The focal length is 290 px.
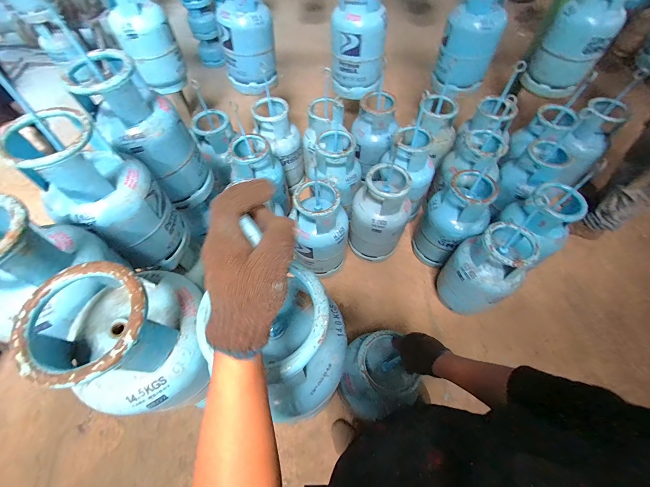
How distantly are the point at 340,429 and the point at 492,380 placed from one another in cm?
92.3

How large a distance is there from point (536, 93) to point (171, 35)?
2.208 meters

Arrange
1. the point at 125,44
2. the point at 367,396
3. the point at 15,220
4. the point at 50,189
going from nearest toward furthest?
the point at 15,220
the point at 50,189
the point at 367,396
the point at 125,44

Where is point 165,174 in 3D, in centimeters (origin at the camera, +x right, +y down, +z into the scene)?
(-58.9, -25.6, 106.5)

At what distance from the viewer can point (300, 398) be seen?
0.537m

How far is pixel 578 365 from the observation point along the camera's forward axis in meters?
1.467

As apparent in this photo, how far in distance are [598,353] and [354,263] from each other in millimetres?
1335

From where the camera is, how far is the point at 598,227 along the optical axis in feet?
5.878

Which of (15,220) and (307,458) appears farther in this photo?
(307,458)

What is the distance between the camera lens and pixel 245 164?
1.391 metres

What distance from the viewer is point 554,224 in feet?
4.250

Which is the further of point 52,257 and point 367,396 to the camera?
point 367,396

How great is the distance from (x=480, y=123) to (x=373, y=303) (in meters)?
1.173

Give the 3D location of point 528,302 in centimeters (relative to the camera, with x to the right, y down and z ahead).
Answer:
(135.7, 39.4, 192.4)

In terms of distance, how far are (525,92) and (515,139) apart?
40.4cm

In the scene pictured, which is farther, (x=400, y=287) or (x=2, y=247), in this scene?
(x=400, y=287)

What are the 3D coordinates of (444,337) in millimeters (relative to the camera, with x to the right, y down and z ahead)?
(646, 509, 1566)

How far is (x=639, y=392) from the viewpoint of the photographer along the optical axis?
143.6 centimetres

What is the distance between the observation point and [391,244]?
1540 millimetres

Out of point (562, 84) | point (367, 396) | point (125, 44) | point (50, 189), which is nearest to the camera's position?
point (50, 189)

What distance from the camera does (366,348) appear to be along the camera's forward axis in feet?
3.100

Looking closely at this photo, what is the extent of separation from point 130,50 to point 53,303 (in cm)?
149.8

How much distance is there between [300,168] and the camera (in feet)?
6.129
